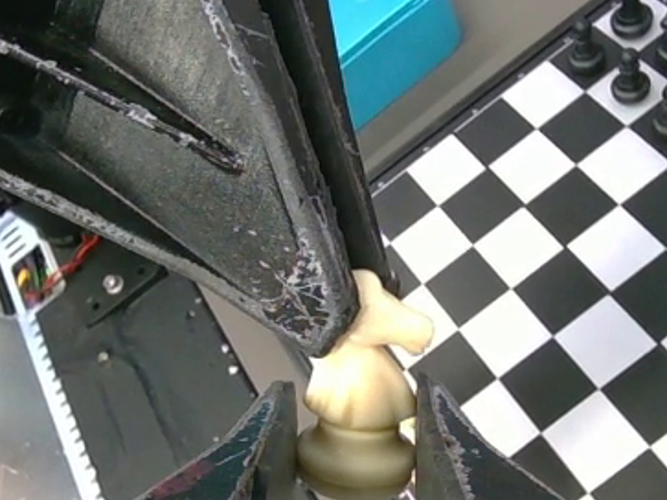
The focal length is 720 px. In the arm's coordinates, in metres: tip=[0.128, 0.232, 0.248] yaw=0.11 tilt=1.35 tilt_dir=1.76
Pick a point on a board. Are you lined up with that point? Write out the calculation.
Board: at (645, 340)
Where the gripper would land if it went straight down: (360, 397)
Error right in the image ≈ 0.069 m
Error up in the image ≈ 0.090 m
Image right, in the arm's axes = (cos(yaw), sin(yaw)) = (cos(0.11), sin(0.11)) = (0.994, 0.110)
Image up, in the arm's axes = (-sin(yaw), cos(yaw)) = (-0.110, 0.994)
Move = error right × image right + error up × image up = 0.069 × (0.994, 0.110) + 0.090 × (-0.110, 0.994) = (0.059, 0.097) m
New position = tip + move = (0.128, 0.232) + (0.059, 0.097) = (0.187, 0.329) m
Distance to move = √(0.059² + 0.097²) = 0.114 m
Lined up (within 0.02 m)? 0.114 ≥ 0.02, so no
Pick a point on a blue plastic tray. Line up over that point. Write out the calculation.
Blue plastic tray: at (397, 26)
Where the gripper would land if it went straight down: (360, 397)
Error right in the image ≈ -0.043 m (as if seen from straight overhead; perspective puts the point's pixel right of the landing spot)
Error up in the image ≈ 0.306 m
Image right, in the arm's axes = (cos(yaw), sin(yaw)) = (cos(0.11), sin(0.11)) = (0.994, 0.110)
Image up, in the arm's axes = (-sin(yaw), cos(yaw)) = (-0.110, 0.994)
Move = error right × image right + error up × image up = -0.043 × (0.994, 0.110) + 0.306 × (-0.110, 0.994) = (-0.076, 0.299) m
New position = tip + move = (0.128, 0.232) + (-0.076, 0.299) = (0.052, 0.531) m
Distance to move = √((-0.076)² + 0.299²) = 0.309 m
Lined up already (within 0.02 m)? 0.309 ≥ 0.02, so no
